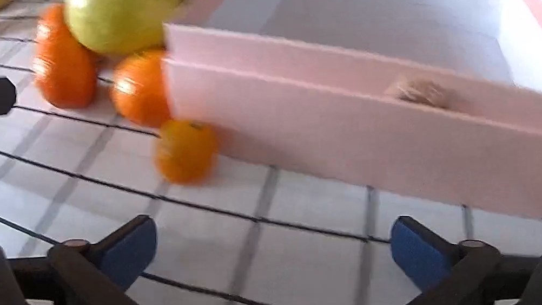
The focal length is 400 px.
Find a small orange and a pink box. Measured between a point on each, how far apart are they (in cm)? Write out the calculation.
Small orange: pixel (185, 150), depth ≈ 17.3 cm
Pink box: pixel (380, 106), depth ≈ 15.5 cm
Offset in the image plane ≈ 8.2 cm
Depth offset = 17.3 − 15.5 = 1.8 cm
Distance = √(offset in the image plane² + depth offset²) = √(8.2² + 1.8²) = 8.4 cm
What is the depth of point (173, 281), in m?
0.149
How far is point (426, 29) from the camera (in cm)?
30.3
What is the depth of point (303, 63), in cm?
15.5
